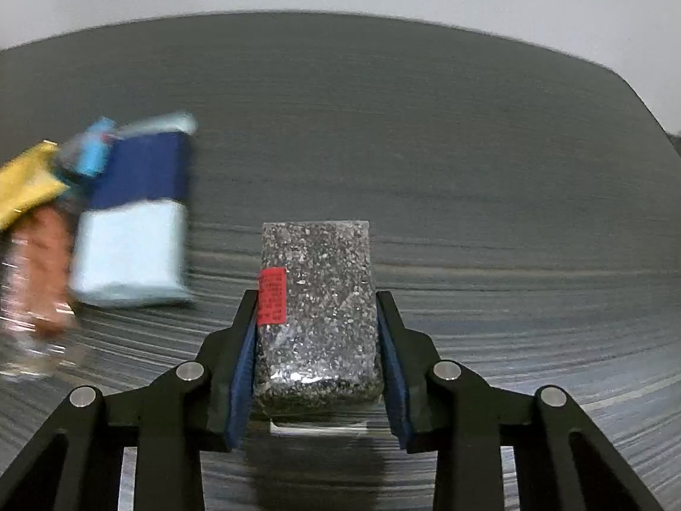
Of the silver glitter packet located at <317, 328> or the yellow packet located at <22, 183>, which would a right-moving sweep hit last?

The silver glitter packet

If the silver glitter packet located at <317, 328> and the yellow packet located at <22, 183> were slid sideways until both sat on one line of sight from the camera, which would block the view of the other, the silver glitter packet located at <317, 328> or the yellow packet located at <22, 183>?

The silver glitter packet

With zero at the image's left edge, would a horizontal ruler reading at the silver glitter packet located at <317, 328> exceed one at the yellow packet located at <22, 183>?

Yes

